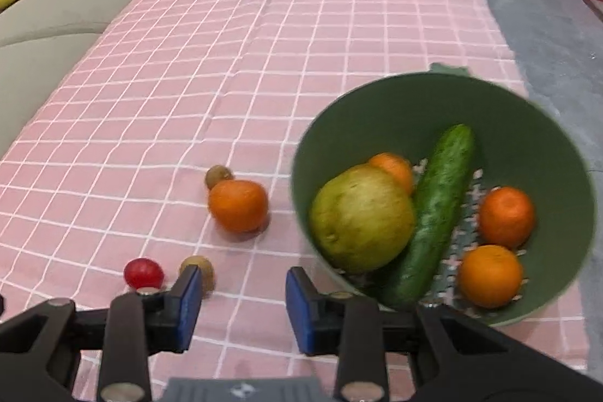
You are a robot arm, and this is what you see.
width across the pale green round fruit (inches) = 2.2
sensor-to-cucumber distance (inches) = 9.6
the green bowl depth value (inches) = 8.1
